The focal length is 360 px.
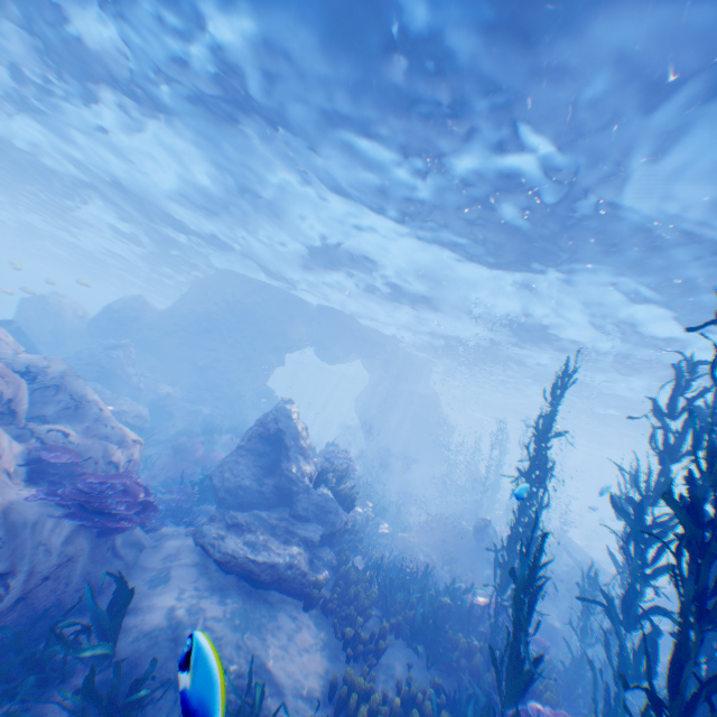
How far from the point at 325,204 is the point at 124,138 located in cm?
872

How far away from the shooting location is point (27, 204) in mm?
27875

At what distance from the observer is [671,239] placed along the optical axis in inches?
423

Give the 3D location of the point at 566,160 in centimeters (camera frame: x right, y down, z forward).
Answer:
(541, -515, 933)

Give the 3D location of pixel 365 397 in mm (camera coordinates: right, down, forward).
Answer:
(741, 3932, 36469)

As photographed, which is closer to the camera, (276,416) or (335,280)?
(276,416)

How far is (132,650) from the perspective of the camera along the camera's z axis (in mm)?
5426

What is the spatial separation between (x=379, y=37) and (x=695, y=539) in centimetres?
1023

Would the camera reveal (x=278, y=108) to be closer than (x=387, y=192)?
Yes

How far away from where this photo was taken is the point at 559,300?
1631cm

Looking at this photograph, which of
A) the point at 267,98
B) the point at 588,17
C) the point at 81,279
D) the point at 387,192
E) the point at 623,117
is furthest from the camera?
the point at 81,279

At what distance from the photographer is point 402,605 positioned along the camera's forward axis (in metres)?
8.37

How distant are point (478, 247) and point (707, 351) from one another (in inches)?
479

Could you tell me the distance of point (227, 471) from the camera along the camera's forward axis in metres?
10.6

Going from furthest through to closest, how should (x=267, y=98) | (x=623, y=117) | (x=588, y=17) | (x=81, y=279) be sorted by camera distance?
(x=81, y=279)
(x=267, y=98)
(x=623, y=117)
(x=588, y=17)

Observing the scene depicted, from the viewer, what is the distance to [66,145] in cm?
1689

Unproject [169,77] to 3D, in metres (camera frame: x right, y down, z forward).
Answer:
(-5.73, -8.53, 10.89)

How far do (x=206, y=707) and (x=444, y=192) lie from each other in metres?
13.0

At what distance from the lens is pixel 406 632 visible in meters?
7.92

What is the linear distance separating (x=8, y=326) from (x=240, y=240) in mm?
11665

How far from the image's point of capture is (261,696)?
5098mm

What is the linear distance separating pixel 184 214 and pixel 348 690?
72.4 ft

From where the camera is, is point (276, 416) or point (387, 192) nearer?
point (276, 416)
